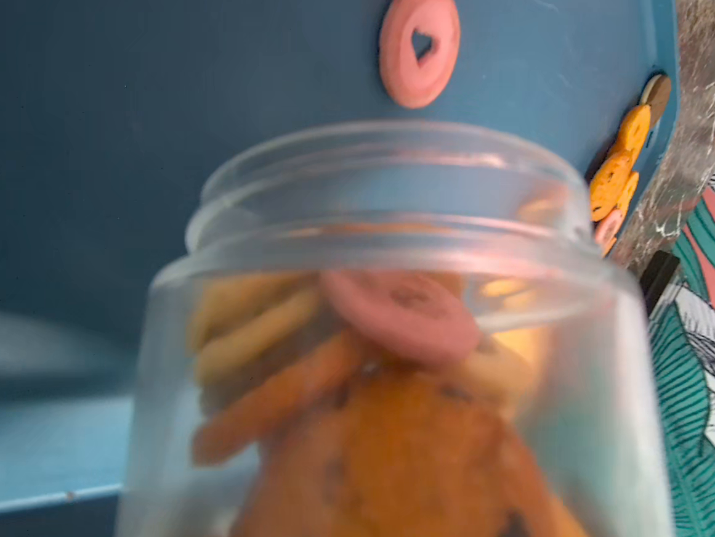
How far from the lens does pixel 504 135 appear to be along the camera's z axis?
0.553ft

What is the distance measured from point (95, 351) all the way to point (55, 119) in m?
0.049

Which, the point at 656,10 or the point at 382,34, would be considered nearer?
the point at 382,34

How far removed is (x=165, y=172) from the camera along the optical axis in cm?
9.4

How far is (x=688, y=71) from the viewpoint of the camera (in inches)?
12.01

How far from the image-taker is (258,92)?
3.89 inches

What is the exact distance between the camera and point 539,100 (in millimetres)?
175

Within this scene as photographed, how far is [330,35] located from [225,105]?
31 millimetres

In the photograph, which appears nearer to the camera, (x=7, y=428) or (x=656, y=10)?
(x=7, y=428)

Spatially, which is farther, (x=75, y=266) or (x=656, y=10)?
(x=656, y=10)

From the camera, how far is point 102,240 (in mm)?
92

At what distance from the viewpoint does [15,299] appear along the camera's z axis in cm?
8.7

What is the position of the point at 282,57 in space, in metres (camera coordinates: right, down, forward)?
(-0.017, -0.046, 0.099)

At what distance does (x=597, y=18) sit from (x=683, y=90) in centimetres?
21.0

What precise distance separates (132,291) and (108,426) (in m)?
0.037

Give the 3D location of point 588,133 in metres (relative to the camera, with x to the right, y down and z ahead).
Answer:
(0.128, -0.070, 0.220)

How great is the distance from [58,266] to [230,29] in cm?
5.7

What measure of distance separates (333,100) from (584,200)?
19.4 cm

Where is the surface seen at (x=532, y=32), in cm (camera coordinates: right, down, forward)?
(6.7, -8.4, 15.3)

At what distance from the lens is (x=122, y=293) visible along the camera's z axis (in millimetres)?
99

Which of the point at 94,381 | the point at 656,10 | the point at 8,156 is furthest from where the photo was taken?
the point at 656,10

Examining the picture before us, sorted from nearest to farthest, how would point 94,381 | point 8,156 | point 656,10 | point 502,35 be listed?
1. point 8,156
2. point 94,381
3. point 502,35
4. point 656,10

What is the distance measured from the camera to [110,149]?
86mm
